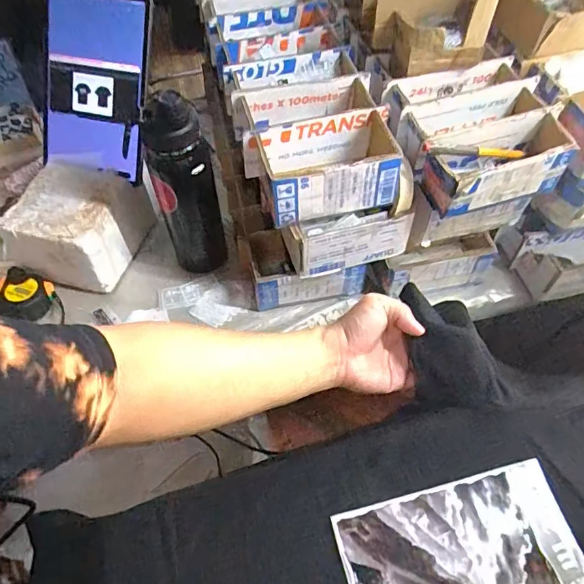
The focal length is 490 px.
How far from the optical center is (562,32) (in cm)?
61.6

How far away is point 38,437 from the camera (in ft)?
0.896

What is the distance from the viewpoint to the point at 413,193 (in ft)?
2.045

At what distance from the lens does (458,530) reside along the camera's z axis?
1.375 ft

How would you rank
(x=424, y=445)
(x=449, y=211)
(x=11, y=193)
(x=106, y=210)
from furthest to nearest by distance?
(x=11, y=193) > (x=106, y=210) > (x=449, y=211) > (x=424, y=445)

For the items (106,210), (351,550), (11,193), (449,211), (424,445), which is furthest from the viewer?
(11,193)

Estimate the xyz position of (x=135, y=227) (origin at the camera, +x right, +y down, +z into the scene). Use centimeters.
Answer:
(-24.5, -10.2, 76.5)

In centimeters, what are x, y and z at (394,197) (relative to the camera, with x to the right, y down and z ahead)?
(12.5, -11.5, 59.6)

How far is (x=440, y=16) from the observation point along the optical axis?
2.074 feet

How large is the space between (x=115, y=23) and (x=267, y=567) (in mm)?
719

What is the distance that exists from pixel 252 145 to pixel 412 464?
395 millimetres

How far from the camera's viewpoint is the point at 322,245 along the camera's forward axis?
60.3 cm

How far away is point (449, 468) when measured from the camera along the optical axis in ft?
1.463

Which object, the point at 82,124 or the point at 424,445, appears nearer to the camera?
the point at 424,445

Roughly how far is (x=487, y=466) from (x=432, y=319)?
0.147 meters

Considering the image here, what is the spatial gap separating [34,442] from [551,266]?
643 mm

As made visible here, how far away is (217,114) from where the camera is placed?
3.038 ft

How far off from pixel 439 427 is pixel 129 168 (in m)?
0.548

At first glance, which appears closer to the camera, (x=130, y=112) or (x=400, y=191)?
(x=400, y=191)

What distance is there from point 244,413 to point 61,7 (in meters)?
0.654

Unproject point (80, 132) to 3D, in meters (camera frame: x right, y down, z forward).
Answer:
(-0.317, -0.239, 0.732)

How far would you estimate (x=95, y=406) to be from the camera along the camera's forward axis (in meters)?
0.321

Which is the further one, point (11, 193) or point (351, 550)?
point (11, 193)
